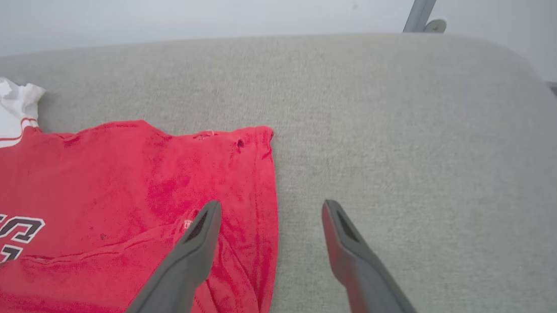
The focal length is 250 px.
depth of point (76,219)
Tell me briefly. The z-distance from the camera to point (76,219) is 20.7 cm.
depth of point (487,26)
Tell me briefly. The z-distance from the camera to point (487,26) is 56.6 cm.
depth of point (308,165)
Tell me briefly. The z-distance from the camera to point (308,165) is 23.1 cm.
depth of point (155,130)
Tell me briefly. The z-distance from the camera to point (155,130) is 24.0 cm.
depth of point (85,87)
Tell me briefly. The z-distance from the camera to point (85,87) is 30.8 cm.
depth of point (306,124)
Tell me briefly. The z-distance from the camera to point (306,124) is 25.7 cm.
